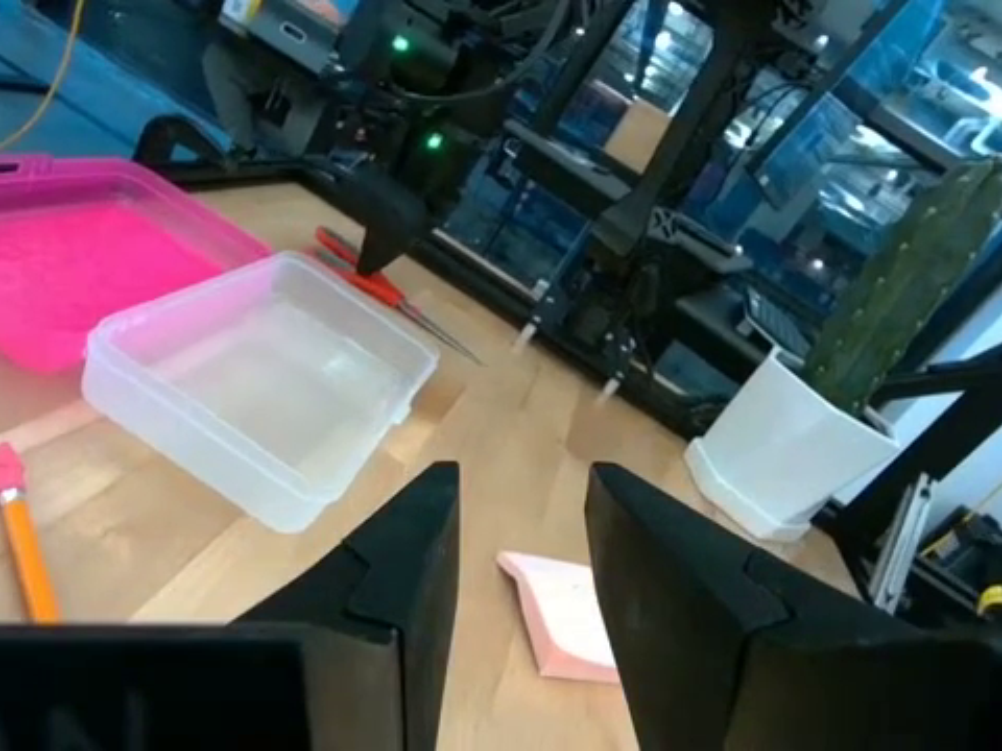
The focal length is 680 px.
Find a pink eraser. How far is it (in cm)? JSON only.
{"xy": [554, 583], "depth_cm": 37.9}
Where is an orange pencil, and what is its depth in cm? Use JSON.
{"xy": [7, 487], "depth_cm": 26.1}
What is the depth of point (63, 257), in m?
0.407
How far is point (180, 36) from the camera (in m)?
3.340
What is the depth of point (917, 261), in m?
0.577
